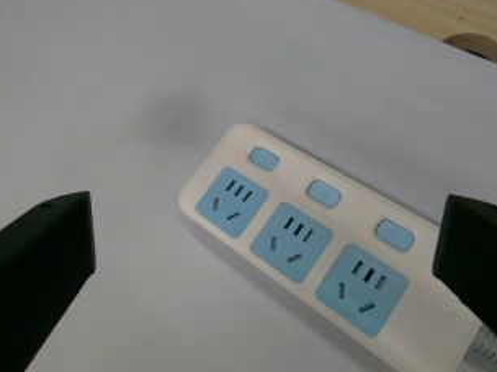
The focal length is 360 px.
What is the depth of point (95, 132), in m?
0.293
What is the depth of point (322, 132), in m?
0.243
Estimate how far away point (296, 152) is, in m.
0.211
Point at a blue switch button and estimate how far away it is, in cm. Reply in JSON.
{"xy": [391, 234], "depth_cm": 18.1}
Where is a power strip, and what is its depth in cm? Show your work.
Position in the image: (340, 245)
Edge pixels: (213, 150), (472, 339)
Size in the image = sqrt((472 - 213)**2 + (339 - 150)**2) = 321 px
Physical size ~ 16.2 cm
Distance = focal length * physical size / size in the image = 360 * 16.2 / 321 = 18.2 cm
